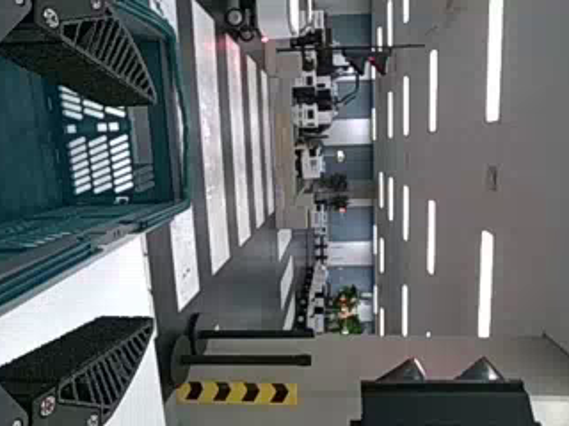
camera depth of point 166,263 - 246 cm
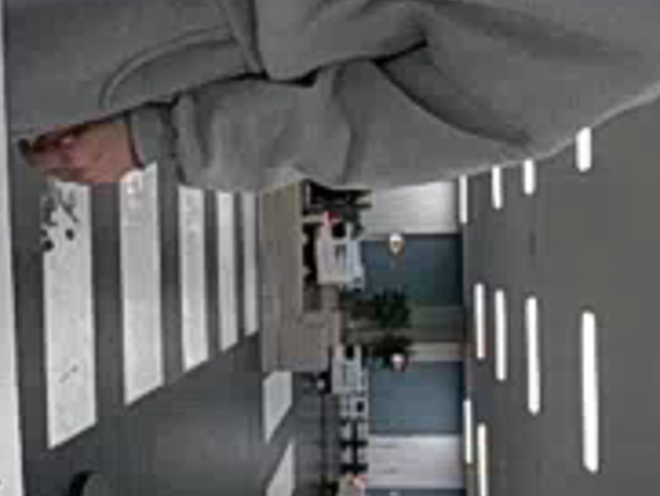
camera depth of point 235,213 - 560 cm
